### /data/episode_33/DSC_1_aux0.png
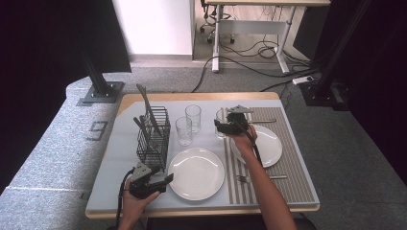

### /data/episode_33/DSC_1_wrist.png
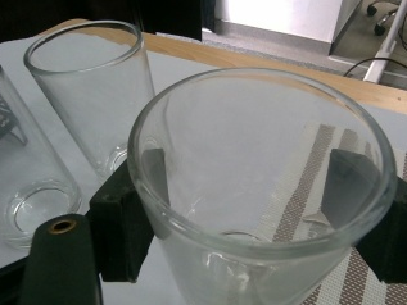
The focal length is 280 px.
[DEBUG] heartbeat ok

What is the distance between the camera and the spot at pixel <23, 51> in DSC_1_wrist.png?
~40.0 centimeters
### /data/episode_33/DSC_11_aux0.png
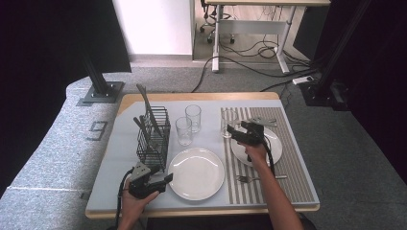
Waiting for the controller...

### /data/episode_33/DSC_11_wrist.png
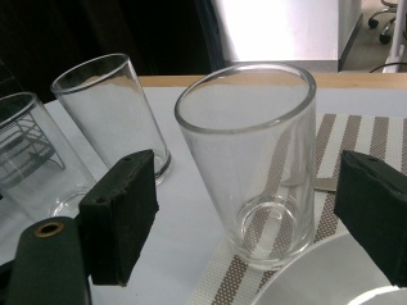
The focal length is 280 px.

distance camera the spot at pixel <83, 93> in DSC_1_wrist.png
~14.4 centimeters
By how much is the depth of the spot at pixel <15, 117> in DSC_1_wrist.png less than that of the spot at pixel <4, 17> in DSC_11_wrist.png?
88.0 centimeters
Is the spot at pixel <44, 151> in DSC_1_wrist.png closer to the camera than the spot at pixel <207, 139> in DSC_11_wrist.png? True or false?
False
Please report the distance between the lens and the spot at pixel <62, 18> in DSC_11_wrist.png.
~121.3 centimeters
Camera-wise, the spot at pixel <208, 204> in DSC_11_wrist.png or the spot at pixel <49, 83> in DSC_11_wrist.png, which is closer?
The spot at pixel <208, 204> in DSC_11_wrist.png
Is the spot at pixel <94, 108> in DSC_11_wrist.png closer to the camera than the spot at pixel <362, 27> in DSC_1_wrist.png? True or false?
True
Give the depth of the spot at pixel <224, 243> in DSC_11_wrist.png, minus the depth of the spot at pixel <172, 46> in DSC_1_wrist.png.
-22.4 centimeters
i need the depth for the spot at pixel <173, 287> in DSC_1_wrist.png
~16.8 centimeters
